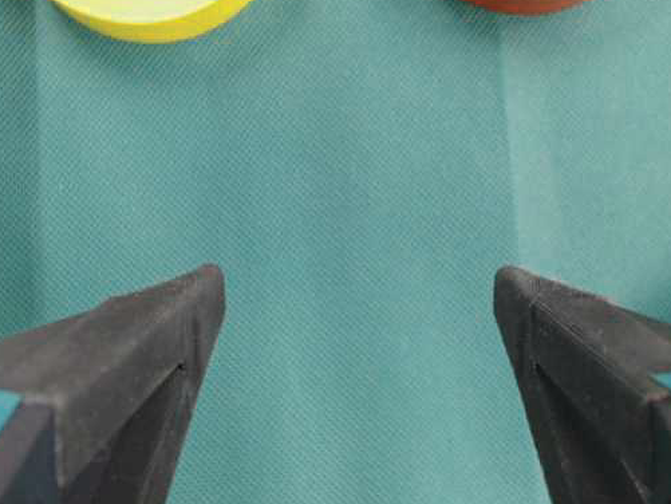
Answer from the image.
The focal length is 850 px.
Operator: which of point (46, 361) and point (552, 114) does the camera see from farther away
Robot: Point (552, 114)
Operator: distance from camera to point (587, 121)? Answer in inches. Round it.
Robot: Around 9 inches
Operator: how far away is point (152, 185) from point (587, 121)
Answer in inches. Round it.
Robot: Around 5 inches
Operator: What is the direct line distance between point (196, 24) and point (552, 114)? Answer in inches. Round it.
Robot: Around 4 inches
